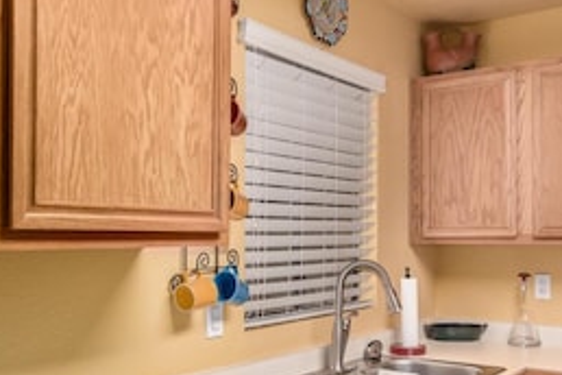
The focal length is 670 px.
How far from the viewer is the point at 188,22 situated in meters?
1.54

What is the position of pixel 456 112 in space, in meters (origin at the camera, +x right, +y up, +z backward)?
(0.79, 0.33, -3.02)

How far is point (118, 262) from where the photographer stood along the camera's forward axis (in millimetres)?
1780

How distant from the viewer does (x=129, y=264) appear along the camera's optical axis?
181 centimetres

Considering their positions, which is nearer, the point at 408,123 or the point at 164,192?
the point at 164,192

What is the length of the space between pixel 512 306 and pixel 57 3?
8.31ft

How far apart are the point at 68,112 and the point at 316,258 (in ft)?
4.62

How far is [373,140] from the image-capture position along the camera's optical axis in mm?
2860

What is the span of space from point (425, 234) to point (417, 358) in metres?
0.67

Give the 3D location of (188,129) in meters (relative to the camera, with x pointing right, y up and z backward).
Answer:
(-0.21, 0.13, -1.54)

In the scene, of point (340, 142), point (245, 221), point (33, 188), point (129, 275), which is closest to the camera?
point (33, 188)

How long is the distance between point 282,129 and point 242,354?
0.78m

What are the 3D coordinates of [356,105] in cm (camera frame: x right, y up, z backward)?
(31, 33, -276)

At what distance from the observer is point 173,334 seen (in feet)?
6.24

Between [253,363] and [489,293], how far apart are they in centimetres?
150

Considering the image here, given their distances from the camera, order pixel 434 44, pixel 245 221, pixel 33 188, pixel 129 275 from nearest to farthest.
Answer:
pixel 33 188
pixel 129 275
pixel 245 221
pixel 434 44

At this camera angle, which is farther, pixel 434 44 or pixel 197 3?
pixel 434 44

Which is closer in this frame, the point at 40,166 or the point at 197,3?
the point at 40,166

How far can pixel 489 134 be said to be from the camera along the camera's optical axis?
2919mm

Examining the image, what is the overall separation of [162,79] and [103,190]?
0.29m

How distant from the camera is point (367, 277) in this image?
2.79m

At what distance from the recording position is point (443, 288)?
130 inches

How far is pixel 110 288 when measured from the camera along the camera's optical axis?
1.75 metres
